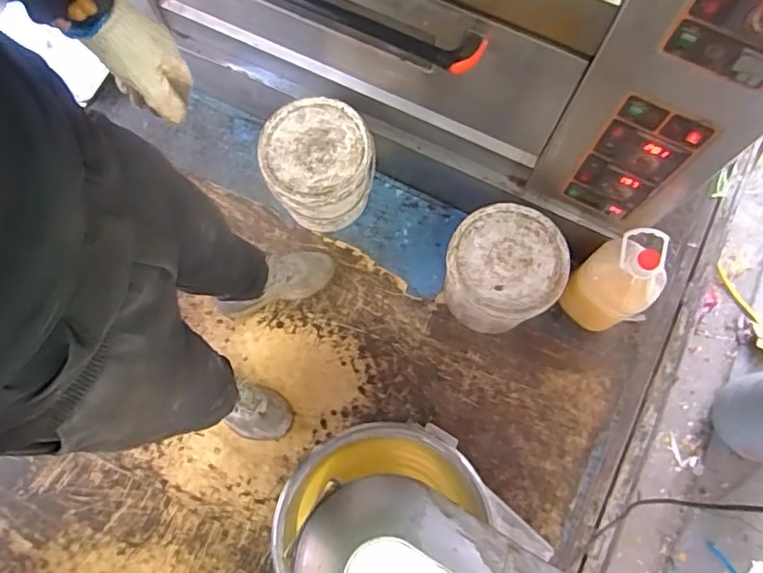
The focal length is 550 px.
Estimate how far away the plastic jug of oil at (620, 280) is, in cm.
117.9
